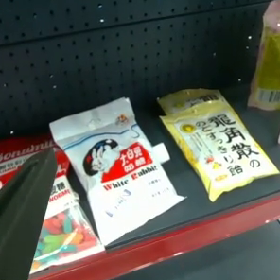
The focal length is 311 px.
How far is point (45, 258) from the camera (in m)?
0.403
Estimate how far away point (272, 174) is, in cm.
49.9
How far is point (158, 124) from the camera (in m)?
0.585
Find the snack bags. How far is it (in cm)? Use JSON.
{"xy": [127, 179], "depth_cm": 46.0}
